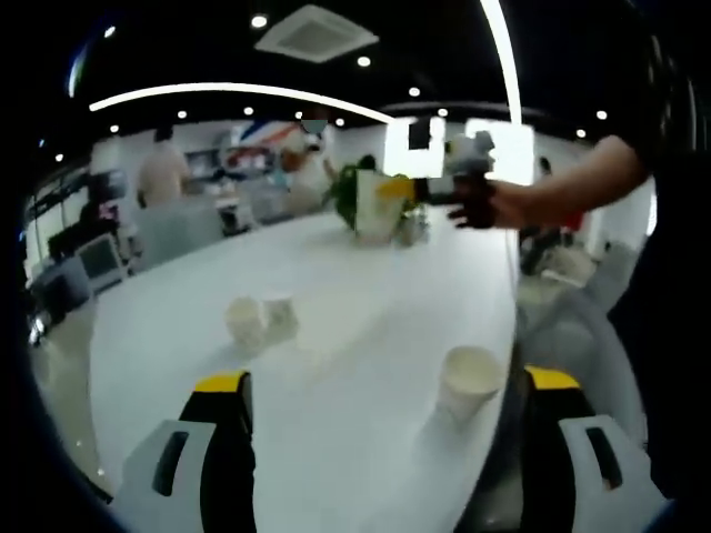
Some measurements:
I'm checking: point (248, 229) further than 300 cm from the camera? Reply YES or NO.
NO
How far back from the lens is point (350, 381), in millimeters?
325 mm
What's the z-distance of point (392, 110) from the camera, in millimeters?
4645 mm
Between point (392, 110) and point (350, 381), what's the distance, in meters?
5.903 m
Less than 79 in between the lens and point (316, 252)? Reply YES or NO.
YES
